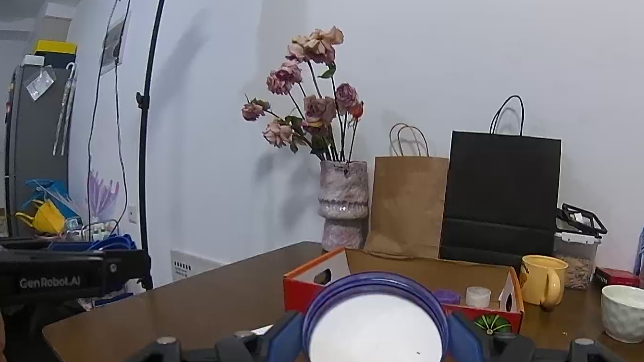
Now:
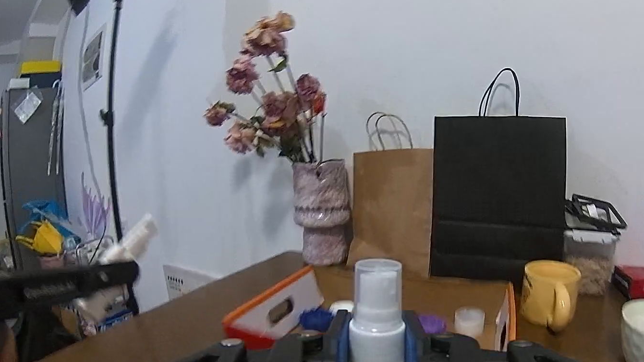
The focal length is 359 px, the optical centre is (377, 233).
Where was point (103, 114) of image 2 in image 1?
[138, 97]
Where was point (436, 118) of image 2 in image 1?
[454, 132]
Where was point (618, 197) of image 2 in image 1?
[601, 210]
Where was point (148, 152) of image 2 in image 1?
[167, 141]
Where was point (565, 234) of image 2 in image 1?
[555, 235]
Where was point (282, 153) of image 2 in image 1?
[312, 151]
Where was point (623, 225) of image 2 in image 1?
[604, 231]
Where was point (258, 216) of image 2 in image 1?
[277, 208]
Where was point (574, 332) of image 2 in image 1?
[563, 311]
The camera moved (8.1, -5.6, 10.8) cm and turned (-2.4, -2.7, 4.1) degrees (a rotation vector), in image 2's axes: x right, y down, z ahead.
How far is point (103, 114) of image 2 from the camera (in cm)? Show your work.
In image 1: (138, 97)
Lens distortion: too large to triangulate
Estimated depth: about 76.2 cm
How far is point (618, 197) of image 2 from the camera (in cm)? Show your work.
In image 1: (601, 210)
Lens distortion: too large to triangulate
Estimated depth: about 61.6 cm
